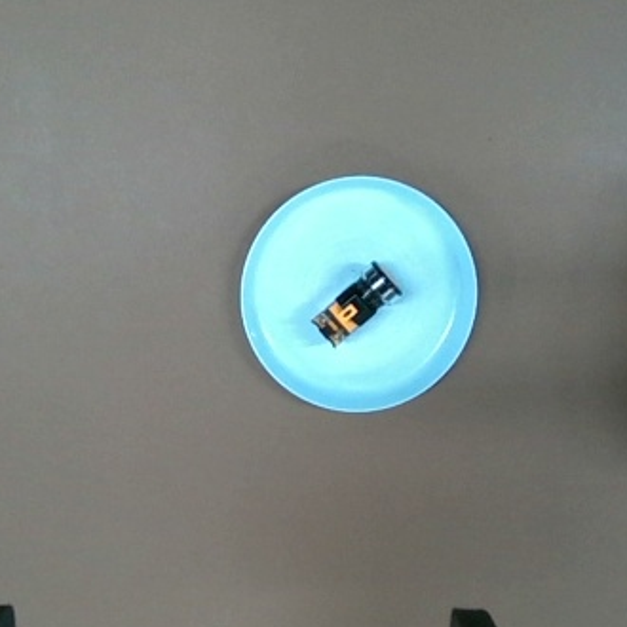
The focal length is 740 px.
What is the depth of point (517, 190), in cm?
57.7
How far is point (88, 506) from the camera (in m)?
0.639
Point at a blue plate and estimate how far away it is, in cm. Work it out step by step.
Pixel: (342, 225)
Endpoints: (242, 294), (477, 294)
Apparent size = 477 − 242 = 235 px
Actual size ≈ 18.6 cm
Distance = focal length × actual size / apparent size = 740 × 18.6 / 235 = 58.6 cm
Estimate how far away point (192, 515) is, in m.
0.638
